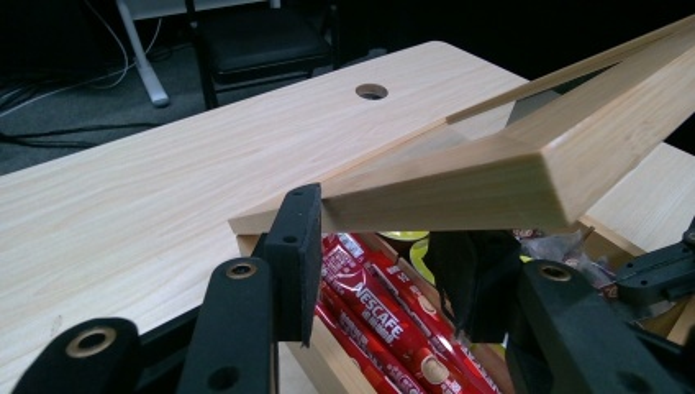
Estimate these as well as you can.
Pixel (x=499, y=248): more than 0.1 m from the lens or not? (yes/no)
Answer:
no
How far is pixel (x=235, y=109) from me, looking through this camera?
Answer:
0.488 m
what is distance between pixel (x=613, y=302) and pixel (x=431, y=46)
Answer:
0.578 m
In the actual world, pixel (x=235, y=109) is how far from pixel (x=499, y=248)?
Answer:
0.472 m
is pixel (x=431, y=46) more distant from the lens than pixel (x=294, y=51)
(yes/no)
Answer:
no
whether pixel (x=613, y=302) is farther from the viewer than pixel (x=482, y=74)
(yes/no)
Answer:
no
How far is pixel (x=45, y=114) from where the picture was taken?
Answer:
1.498 m
